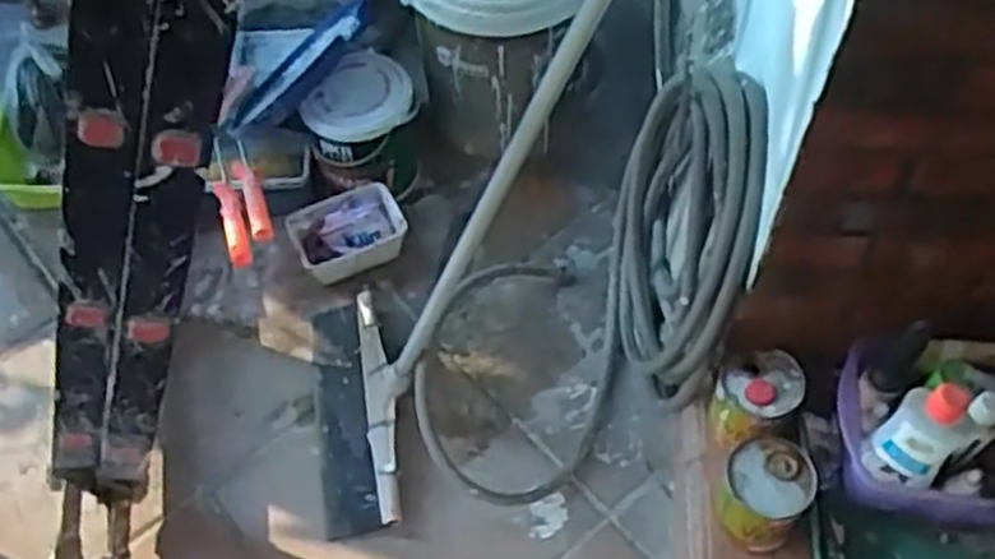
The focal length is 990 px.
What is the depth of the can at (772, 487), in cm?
116.0
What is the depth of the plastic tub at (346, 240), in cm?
163.9
